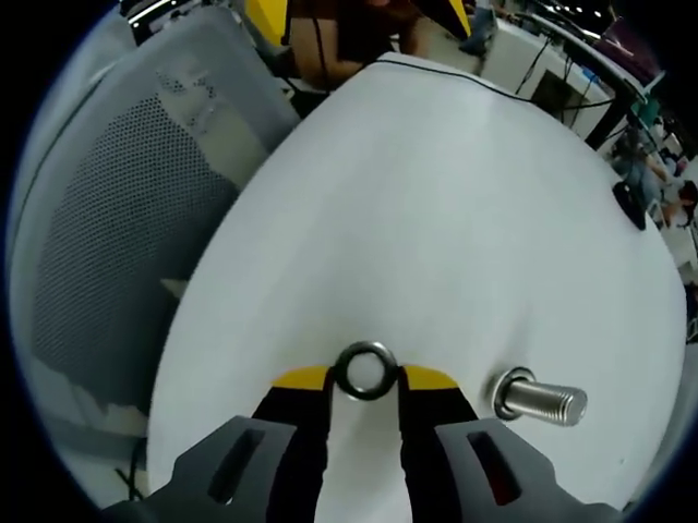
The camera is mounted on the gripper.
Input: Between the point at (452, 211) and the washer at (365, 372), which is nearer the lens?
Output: the washer at (365, 372)
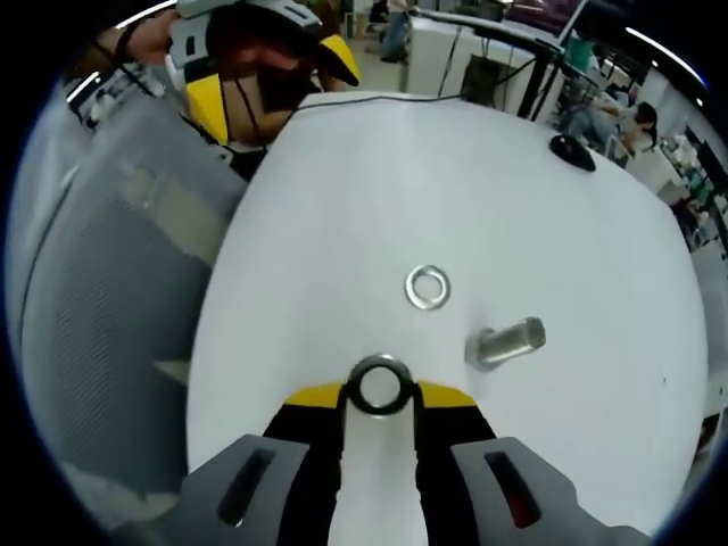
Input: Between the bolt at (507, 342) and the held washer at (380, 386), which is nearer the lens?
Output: the bolt
